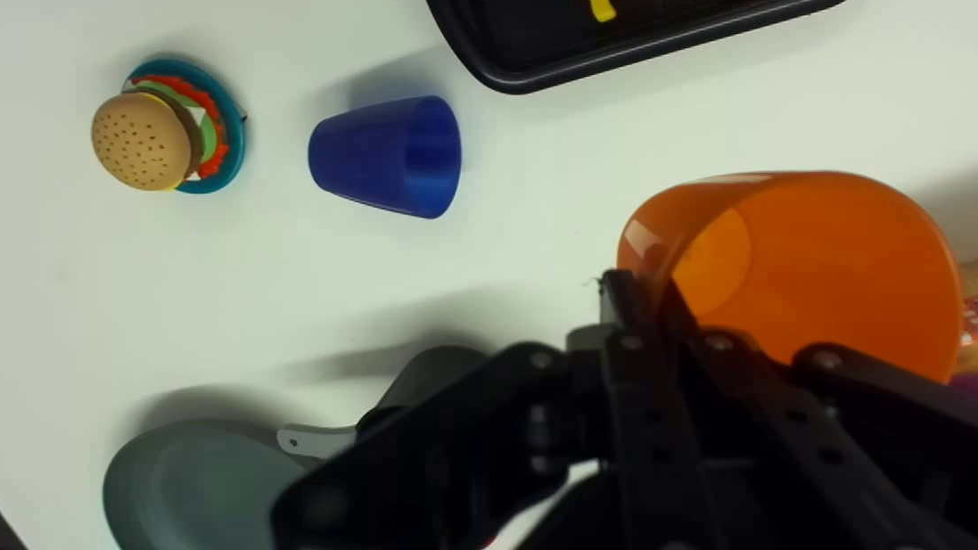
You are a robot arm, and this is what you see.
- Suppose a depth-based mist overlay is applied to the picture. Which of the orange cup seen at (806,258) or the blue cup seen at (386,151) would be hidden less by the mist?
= the orange cup
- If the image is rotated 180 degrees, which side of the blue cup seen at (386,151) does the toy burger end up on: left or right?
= right
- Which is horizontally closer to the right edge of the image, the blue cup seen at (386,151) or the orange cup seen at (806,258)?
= the orange cup
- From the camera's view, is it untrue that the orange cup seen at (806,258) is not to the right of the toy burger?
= yes
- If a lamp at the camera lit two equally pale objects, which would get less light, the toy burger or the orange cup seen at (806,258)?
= the toy burger
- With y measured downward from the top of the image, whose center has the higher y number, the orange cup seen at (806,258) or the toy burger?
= the orange cup
